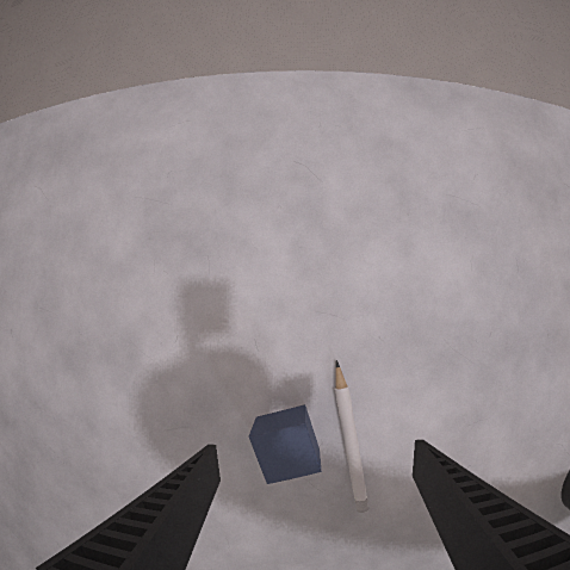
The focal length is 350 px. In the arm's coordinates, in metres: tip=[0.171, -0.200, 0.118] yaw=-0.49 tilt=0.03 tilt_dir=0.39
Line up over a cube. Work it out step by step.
Cube: at (285, 445)
Going straight down, the gripper lands at: (310, 369)
Error right in the picture ≈ -0.020 m
Error up in the picture ≈ -0.047 m
Picture right, in the arm's axes = (cos(yaw), sin(yaw)) = (cos(-0.49), sin(-0.49)) = (0.882, -0.471)
Picture up, in the arm's axes = (-sin(yaw), cos(yaw)) = (0.471, 0.882)
Move = error right × picture right + error up × picture up = -0.020 × (0.882, -0.471) + (-0.047) × (0.471, 0.882) = (-0.040, -0.032) m
New position = tip + move = (0.171, -0.200) + (-0.040, -0.032) = (0.131, -0.232) m
Distance to move = √((-0.040)² + (-0.032)²) = 0.051 m
Lined up before the move (within 0.02 m)? 0.051 ≥ 0.02, so no
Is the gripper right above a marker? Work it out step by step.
Marker: at (351, 440)
Going straight down, the gripper lands at: (310, 369)
Error right in the picture ≈ 0.032 m
Error up in the picture ≈ -0.060 m
Picture right, in the arm's axes = (cos(yaw), sin(yaw)) = (cos(-0.49), sin(-0.49)) = (0.882, -0.471)
Picture up, in the arm's axes = (-sin(yaw), cos(yaw)) = (0.471, 0.882)
Move = error right × picture right + error up × picture up = 0.032 × (0.882, -0.471) + (-0.060) × (0.471, 0.882) = (0.000, -0.068) m
New position = tip + move = (0.171, -0.200) + (0.000, -0.068) = (0.171, -0.268) m
Distance to move = √(0.000² + (-0.068)²) = 0.068 m
Lined up (within 0.02 m)? 0.068 ≥ 0.02, so no
